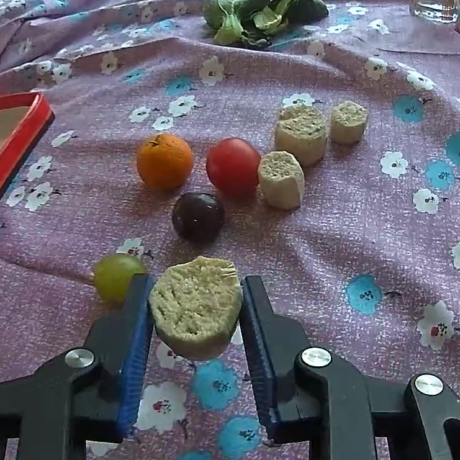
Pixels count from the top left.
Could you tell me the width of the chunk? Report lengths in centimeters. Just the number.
2.5
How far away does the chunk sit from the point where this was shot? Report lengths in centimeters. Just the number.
10.3
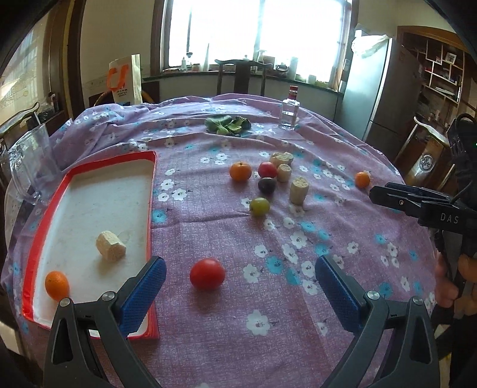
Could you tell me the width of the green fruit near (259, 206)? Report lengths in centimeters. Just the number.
2.7
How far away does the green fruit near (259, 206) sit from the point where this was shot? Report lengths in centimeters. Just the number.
24.1
